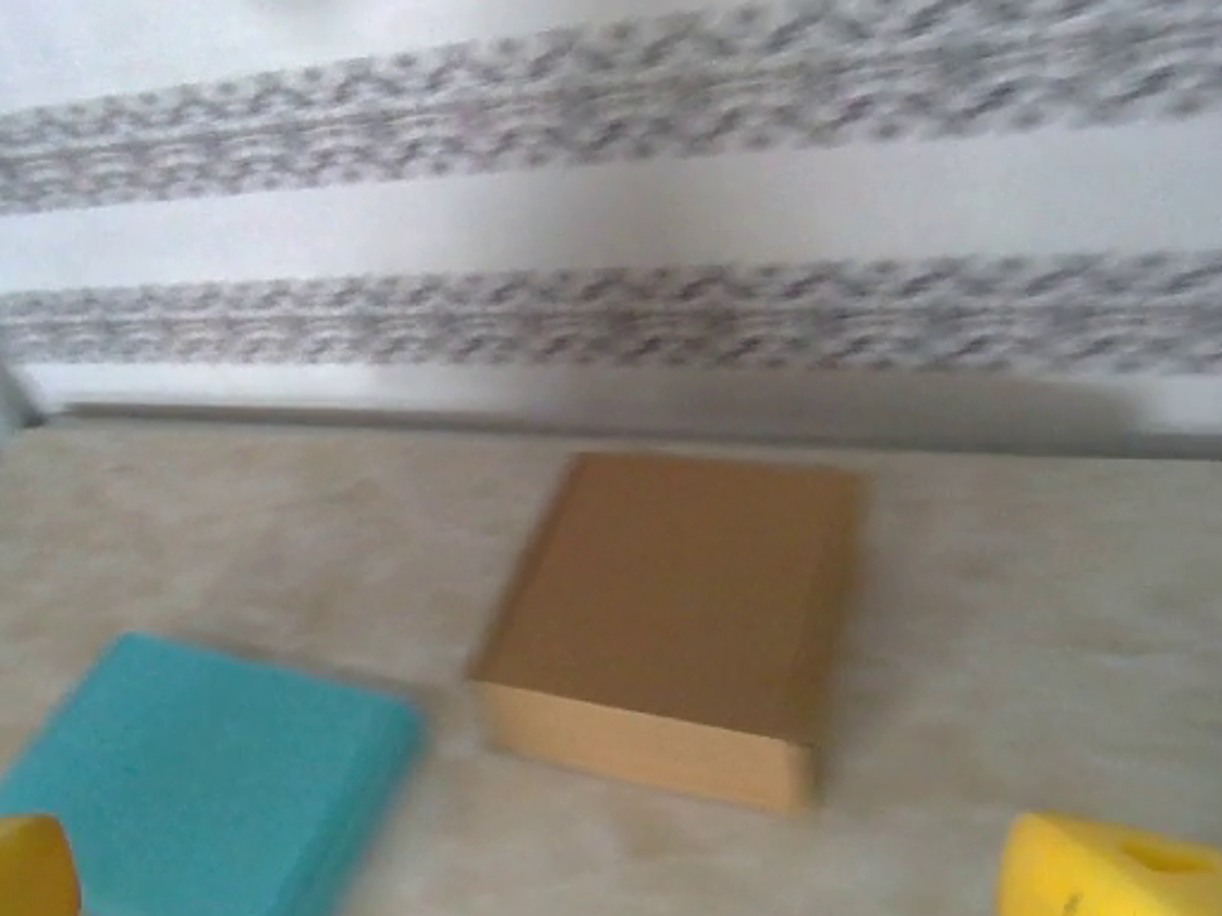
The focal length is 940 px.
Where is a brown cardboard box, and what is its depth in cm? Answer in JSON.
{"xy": [661, 639], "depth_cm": 41.6}
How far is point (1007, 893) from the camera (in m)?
0.093
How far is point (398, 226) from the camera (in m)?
0.573
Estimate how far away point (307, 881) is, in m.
0.401
